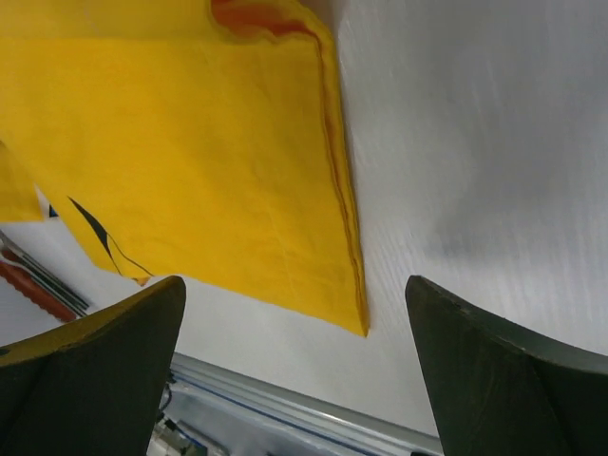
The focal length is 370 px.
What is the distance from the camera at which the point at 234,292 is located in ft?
0.88

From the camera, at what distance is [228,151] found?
0.17 metres

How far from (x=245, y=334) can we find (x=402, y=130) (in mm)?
245

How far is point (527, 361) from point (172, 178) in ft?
0.59

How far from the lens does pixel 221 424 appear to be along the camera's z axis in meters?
0.68

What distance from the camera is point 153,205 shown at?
23.2 centimetres

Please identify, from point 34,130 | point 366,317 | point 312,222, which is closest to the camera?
point 312,222

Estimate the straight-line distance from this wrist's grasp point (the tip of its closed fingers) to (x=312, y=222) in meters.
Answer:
0.03

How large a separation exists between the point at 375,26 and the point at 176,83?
3.43 inches

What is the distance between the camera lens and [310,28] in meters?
0.11

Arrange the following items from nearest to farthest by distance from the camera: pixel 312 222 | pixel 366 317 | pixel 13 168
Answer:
pixel 312 222, pixel 366 317, pixel 13 168

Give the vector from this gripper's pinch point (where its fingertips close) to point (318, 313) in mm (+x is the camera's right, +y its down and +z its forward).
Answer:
(13, 30, 79)

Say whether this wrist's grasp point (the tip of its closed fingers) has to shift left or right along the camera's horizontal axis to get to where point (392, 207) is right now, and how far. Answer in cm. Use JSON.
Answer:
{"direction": "right", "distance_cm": 3.8}

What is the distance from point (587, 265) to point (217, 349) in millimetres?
341

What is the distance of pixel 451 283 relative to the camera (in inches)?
6.22

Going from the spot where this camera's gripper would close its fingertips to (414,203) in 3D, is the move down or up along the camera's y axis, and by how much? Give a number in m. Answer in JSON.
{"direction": "up", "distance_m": 0.030}

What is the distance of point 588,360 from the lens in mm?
69

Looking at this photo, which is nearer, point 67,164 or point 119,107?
point 119,107

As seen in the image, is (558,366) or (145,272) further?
(145,272)

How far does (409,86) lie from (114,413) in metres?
0.12

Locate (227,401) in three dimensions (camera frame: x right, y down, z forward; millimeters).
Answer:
(-106, 237, 516)

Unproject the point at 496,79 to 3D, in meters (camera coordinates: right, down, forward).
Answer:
(0.051, -0.040, 0.098)

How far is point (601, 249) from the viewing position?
4.59 inches

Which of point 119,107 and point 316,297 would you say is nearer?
point 119,107

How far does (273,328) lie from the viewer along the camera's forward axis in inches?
11.05

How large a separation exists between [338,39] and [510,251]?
9.3cm

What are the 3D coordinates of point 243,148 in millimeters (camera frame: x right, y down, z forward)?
(-26, -35, 159)
